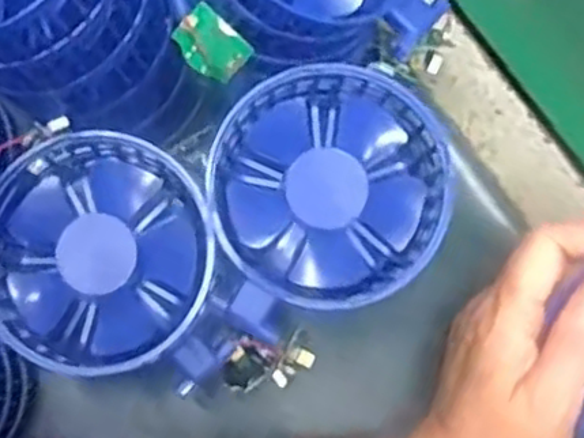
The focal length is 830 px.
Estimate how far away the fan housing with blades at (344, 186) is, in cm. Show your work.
Opposite edges: (328, 62), (328, 310)
True size ≈ 9.7 cm
Size in pixels = 310 − 62 = 248 px
Distance = focal length × true size / size in pixels = 830 × 9.7 / 248 = 32.5 cm
